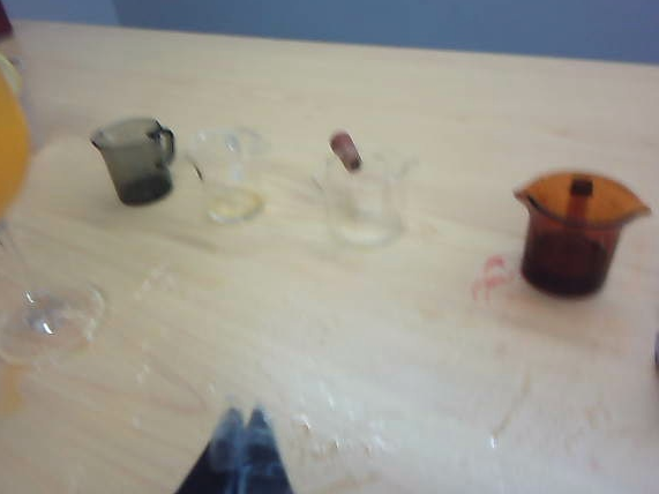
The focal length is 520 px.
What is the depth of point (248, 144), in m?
0.545
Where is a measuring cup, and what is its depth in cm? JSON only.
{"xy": [578, 210], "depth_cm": 32.5}
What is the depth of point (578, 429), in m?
0.256
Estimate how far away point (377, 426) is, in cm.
26.9
